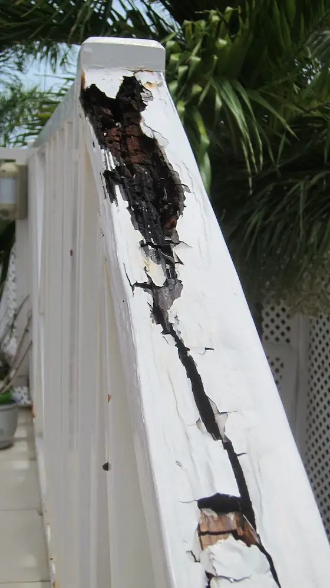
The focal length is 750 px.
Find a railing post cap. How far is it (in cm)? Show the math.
Pixel: (122, 54)
Edge pixels: (80, 52), (164, 56)
Apparent span = √((164 - 80)² + (56 - 52)²) = 84 px
Physical span ≈ 10.5 cm
Distance from the camera = focal length · physical span / apparent span = 750 · 10.5 / 84 = 93.8 cm
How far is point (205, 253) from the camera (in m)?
0.809
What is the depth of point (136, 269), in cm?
79.6
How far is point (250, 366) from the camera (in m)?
0.734
